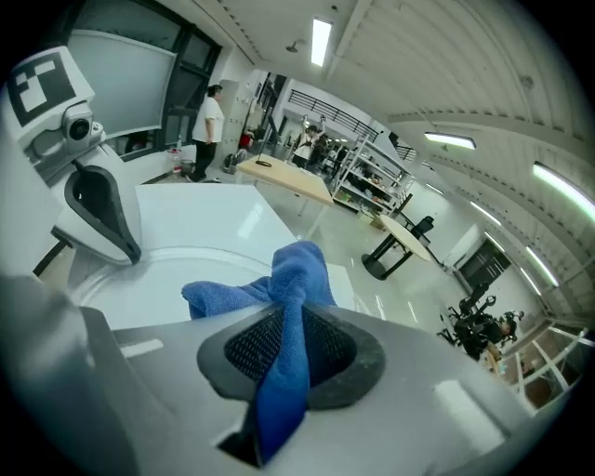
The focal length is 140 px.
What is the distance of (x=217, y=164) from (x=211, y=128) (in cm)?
121.2

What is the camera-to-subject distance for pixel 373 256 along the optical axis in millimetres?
2023

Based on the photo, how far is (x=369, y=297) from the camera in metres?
1.647

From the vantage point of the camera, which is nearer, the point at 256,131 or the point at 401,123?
the point at 401,123

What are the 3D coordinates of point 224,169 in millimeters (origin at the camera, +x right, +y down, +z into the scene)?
(-1505, -1346, 2607)

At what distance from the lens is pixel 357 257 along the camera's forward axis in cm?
226.0

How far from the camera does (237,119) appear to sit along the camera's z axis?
2350 mm

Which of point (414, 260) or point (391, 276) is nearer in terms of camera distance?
point (391, 276)

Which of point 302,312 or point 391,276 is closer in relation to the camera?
point 302,312

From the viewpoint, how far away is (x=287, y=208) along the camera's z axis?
8.098 ft

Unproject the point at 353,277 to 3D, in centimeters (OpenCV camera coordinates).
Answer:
(81.0, 61.9, 183.2)

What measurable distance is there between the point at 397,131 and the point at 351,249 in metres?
3.567

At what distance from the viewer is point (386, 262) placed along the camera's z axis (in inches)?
99.95

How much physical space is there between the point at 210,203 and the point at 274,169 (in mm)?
1408

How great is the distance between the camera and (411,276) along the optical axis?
2.505m

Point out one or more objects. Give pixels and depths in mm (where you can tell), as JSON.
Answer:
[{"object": "plate", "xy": [187, 265]}, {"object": "cloth", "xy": [280, 280], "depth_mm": 109}, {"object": "person", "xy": [205, 131]}]

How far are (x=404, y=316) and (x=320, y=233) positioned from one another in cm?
188.8

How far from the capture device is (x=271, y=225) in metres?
0.234
